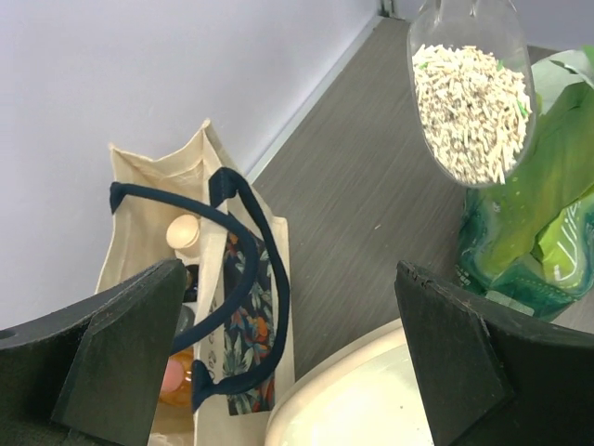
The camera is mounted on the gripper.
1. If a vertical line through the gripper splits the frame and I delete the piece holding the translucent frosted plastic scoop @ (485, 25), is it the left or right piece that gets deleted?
right
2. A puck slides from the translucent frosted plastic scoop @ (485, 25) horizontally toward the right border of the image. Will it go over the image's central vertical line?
no
